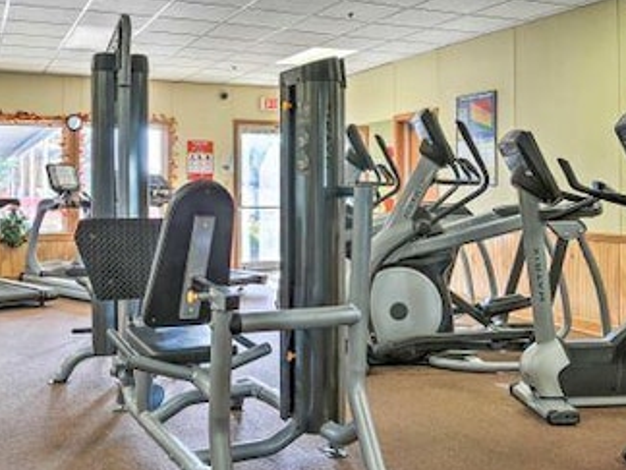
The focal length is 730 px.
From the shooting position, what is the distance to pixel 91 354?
183 inches

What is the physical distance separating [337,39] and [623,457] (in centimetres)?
533

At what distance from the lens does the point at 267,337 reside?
5.83m

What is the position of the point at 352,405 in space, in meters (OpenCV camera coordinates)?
(0.15, 0.64, 2.86)

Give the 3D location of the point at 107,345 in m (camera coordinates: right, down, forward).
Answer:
(-1.30, 0.69, 4.69)

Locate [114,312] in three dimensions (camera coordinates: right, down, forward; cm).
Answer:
(-119, 46, 442)

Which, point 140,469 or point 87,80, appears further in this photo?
point 87,80

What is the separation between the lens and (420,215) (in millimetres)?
4849

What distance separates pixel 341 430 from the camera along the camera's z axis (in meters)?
2.99

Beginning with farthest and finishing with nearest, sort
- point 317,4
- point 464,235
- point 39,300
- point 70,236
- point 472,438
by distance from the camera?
point 70,236
point 39,300
point 317,4
point 464,235
point 472,438

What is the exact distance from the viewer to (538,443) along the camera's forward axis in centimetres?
352

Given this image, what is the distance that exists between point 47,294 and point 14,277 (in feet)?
6.78

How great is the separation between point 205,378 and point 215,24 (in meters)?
4.68

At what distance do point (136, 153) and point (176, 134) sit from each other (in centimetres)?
616

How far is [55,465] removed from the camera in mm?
3172

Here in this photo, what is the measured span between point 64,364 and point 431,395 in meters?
2.23

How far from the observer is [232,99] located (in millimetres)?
10606

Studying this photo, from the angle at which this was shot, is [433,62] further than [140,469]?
Yes

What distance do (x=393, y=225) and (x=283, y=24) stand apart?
2817mm

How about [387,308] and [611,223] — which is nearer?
[387,308]

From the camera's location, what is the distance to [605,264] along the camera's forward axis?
20.3 feet

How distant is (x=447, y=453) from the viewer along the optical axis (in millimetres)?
3356

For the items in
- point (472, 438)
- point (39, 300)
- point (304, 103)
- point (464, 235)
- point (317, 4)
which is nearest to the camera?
point (304, 103)
